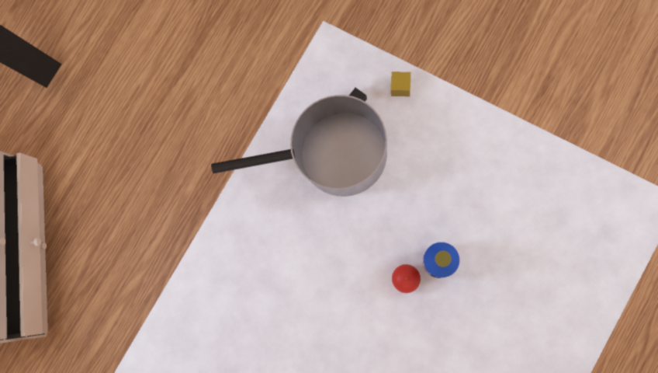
pixel 265,102 depth value	2.08 m
viewer distance to the bottle @ 441,259	1.09 m
larger camera distance pixel 206,61 or the pot @ 331,146	pixel 206,61
the block @ 400,83 camera depth	1.27 m
camera-to-pixel 408,275 distance	1.18 m
pixel 341,99 depth (from camera)	1.23 m
